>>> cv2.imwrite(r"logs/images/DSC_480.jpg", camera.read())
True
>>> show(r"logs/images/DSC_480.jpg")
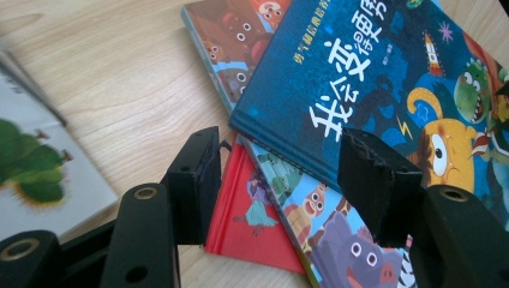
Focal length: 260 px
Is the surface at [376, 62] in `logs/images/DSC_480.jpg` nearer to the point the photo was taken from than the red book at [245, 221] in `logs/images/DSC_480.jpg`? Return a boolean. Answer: false
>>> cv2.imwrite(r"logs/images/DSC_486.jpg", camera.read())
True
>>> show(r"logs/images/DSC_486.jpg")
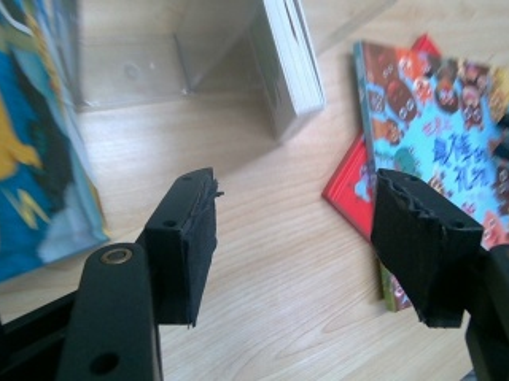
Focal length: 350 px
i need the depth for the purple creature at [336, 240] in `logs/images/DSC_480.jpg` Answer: 0.177 meters
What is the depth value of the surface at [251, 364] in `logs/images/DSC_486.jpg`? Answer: 0.265 meters
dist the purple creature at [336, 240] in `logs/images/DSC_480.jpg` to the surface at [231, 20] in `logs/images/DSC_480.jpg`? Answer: 0.166 meters
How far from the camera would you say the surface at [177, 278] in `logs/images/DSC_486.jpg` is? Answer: 0.077 meters
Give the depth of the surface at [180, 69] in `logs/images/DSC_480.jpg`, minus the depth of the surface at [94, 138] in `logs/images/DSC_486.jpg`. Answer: -0.052 meters
